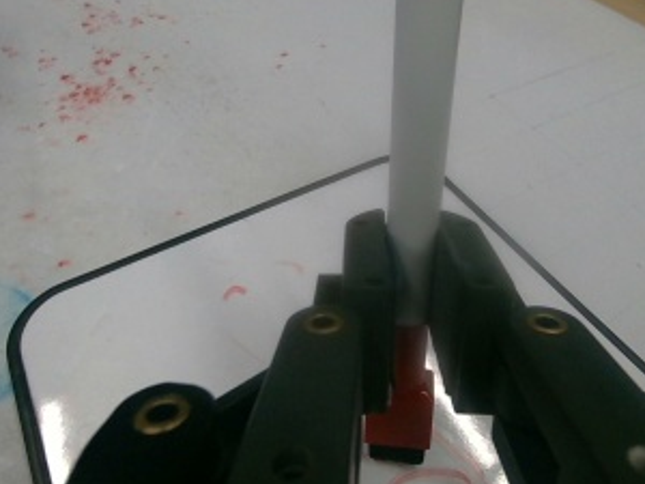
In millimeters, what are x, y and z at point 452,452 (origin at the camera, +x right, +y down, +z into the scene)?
(35, 57, 122)

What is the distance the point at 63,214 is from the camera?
0.598 feet

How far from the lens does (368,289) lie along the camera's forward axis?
0.077 m

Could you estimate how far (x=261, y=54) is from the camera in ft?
0.836

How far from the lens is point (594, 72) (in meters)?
0.251

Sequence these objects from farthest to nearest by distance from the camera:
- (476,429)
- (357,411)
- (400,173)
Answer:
(476,429) → (400,173) → (357,411)

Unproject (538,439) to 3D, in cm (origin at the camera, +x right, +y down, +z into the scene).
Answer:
(3.0, 2.8, 6.2)

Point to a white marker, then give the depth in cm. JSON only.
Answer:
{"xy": [426, 110], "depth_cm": 8.1}

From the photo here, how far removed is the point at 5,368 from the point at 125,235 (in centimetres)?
5.4

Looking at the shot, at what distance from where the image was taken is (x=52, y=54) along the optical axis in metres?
0.251

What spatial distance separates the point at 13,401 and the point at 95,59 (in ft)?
0.589

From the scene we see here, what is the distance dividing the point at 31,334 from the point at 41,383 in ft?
0.059

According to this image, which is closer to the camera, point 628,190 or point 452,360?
point 452,360

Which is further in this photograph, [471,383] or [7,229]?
[7,229]

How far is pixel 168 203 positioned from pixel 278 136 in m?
0.057

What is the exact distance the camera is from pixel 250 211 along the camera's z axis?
0.588 ft

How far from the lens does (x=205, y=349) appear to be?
0.470 ft

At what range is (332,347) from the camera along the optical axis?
0.068 meters
